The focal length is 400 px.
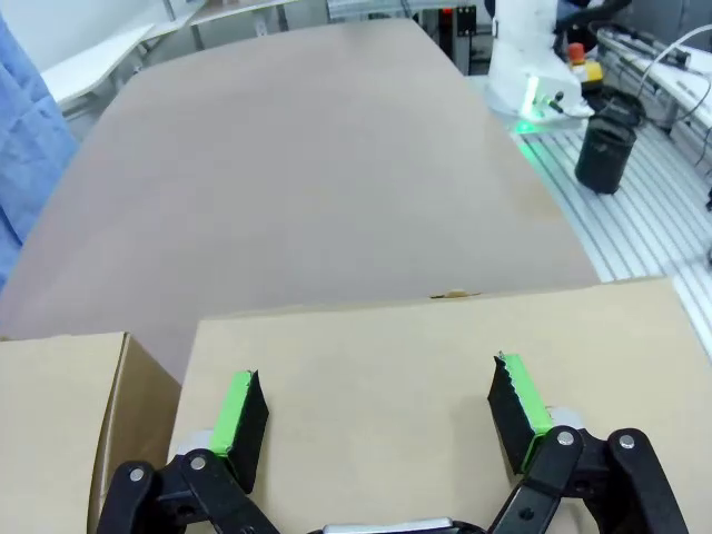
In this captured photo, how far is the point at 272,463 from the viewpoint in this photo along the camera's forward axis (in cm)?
13.5

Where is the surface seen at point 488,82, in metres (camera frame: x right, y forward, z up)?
(0.252, 0.677, 0.359)

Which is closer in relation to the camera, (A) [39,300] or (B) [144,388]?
(B) [144,388]

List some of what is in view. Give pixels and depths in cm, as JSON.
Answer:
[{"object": "cardboard box", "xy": [445, 379], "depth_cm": 15.5}]

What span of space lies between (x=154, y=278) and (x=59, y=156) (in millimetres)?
343

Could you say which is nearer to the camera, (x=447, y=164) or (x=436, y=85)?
(x=447, y=164)

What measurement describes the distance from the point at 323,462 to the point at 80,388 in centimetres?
12.3

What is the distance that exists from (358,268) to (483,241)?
0.105m

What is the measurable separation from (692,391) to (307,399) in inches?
6.67

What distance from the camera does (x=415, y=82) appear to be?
0.504m

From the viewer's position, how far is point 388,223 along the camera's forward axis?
1.116 ft

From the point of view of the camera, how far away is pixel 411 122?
17.28 inches

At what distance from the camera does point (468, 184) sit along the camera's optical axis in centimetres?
36.4

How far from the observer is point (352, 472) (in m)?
0.131

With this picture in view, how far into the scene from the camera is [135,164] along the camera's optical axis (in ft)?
1.468

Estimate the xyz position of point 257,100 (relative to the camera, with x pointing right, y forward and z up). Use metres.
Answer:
(-0.135, 0.511, 0.237)

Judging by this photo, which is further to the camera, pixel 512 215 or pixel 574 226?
pixel 574 226

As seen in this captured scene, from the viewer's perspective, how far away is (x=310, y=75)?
546 millimetres
